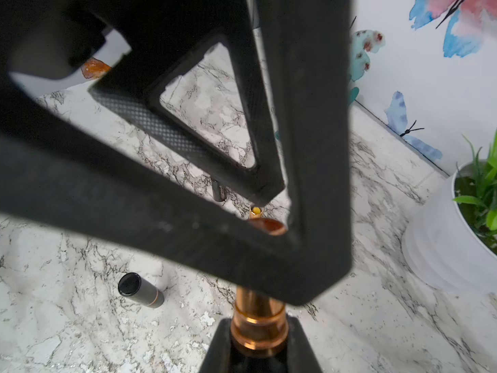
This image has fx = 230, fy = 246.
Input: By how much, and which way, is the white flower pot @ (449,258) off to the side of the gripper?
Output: Right 0.201 metres
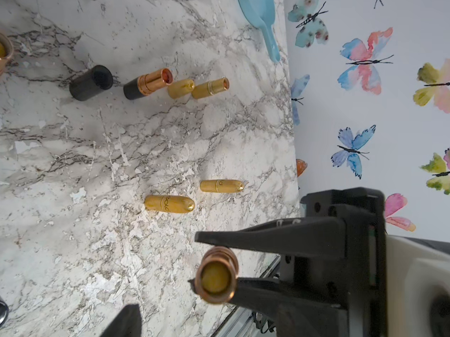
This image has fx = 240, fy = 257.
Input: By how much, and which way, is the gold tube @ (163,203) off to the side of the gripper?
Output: Left 0.051 metres
